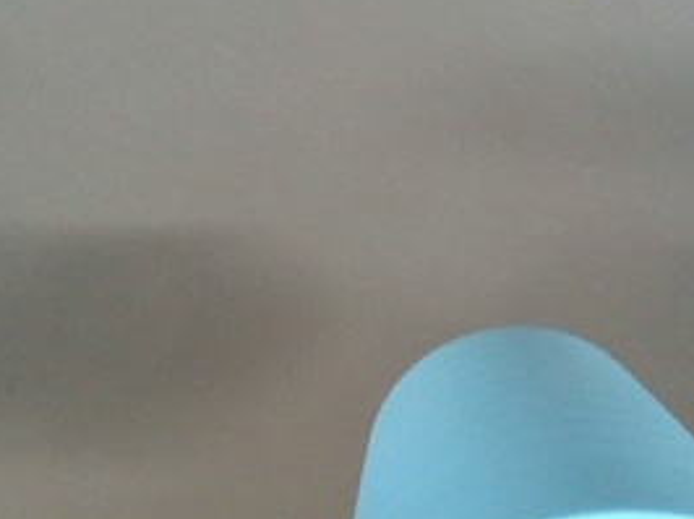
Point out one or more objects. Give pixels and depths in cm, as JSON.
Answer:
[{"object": "cup", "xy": [546, 434], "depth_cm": 15.5}]

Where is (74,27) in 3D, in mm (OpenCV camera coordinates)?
(-84, -71, 319)

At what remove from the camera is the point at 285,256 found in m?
0.35

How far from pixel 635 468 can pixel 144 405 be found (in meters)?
0.24

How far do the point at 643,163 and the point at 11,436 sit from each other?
0.24 m

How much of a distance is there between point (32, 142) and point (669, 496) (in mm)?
253

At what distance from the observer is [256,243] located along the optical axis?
13.55 inches

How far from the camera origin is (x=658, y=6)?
328 millimetres

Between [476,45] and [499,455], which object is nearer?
[499,455]

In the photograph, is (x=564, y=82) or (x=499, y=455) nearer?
(x=499, y=455)

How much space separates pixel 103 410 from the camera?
0.36 metres

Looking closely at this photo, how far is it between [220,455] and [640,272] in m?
0.17

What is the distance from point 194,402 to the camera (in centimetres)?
36.1

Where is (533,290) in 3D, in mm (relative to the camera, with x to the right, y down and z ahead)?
(66, 11, 356)

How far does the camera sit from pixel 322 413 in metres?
0.36

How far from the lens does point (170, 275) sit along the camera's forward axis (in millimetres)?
346

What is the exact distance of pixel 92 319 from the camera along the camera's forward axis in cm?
34.9
